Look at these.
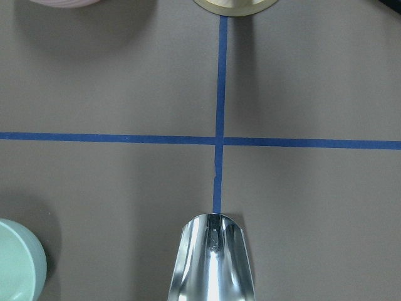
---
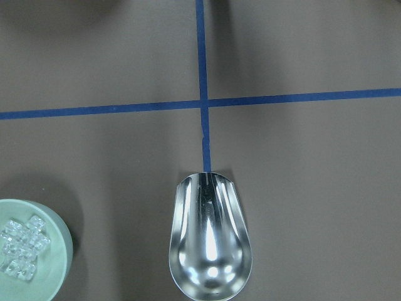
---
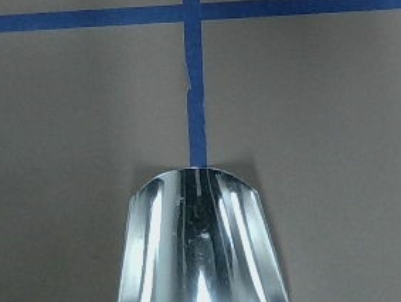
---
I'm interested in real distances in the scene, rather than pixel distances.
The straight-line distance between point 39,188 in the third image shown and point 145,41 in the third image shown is 106 mm.
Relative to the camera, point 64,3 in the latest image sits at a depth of 378 mm.
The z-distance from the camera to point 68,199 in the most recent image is 384 mm.
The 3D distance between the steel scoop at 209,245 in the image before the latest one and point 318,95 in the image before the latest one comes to 235 mm.
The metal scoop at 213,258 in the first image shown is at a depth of 336 mm.
